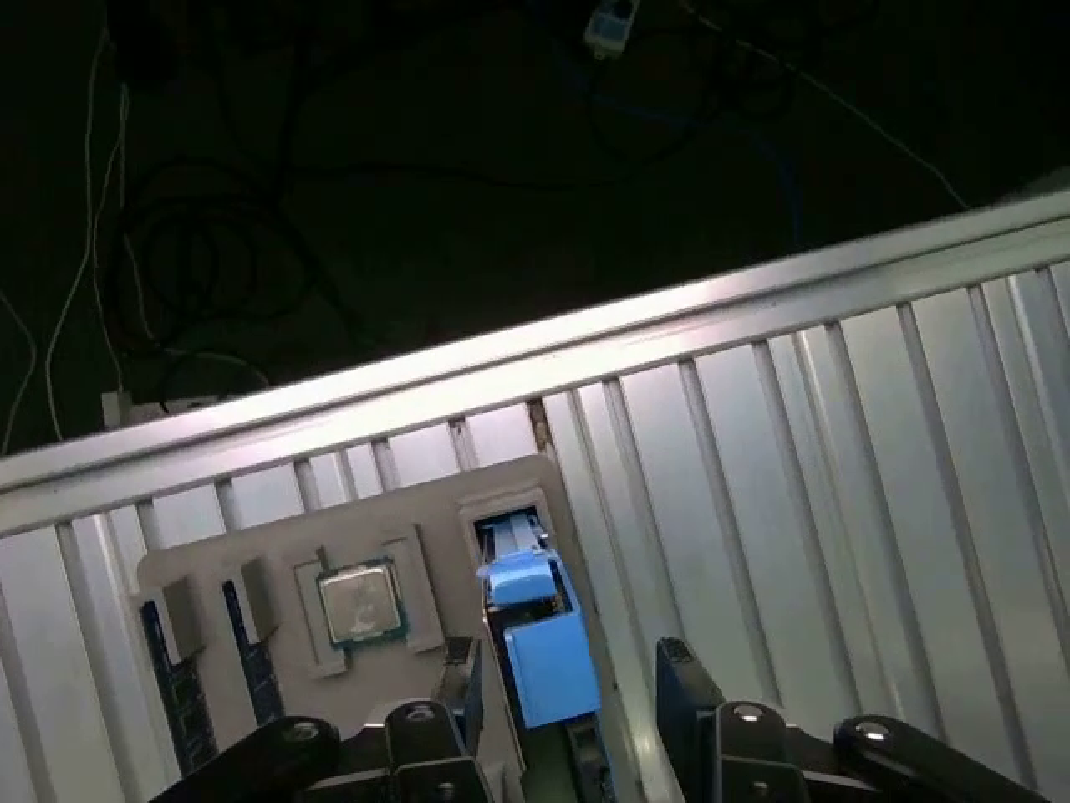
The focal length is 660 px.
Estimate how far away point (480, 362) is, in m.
0.332
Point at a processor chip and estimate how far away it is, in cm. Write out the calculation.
Position in the image: (358, 594)
Opposite edges: (353, 568), (369, 640)
Span in pixels = sqrt((369 - 353)**2 + (640 - 568)**2) = 74 px
True span ~ 3.5 cm
Distance = focal length * true span / span in pixels = 660 * 3.5 / 74 = 31.2 cm
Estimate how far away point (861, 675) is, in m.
0.338
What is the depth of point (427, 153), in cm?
116.3
